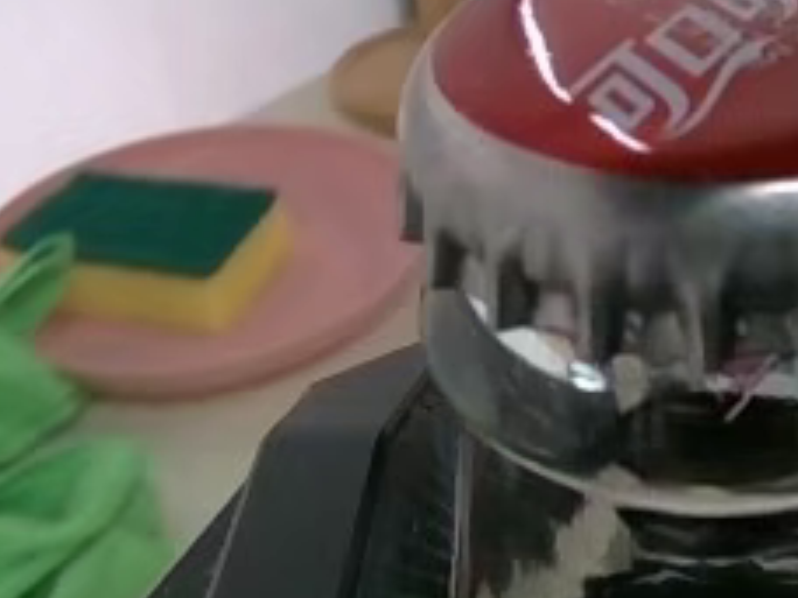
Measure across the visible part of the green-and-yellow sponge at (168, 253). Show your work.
Physical size: about 11.3 cm
Endpoints: (5, 238), (280, 264)
Size in pixels = sqrt((280 - 5)^2 + (264 - 238)^2) = 276 px
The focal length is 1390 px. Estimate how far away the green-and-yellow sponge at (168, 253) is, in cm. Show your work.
Distance = focal length * physical size / size in pixels = 1390 * 11.3 / 276 = 56.9 cm
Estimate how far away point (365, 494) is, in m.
0.072
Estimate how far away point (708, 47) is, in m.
0.070
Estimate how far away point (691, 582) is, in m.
0.071
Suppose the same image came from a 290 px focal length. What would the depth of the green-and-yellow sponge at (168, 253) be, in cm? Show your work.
Distance = focal length * physical size / size in pixels = 290 * 11.3 / 276 = 11.9 cm
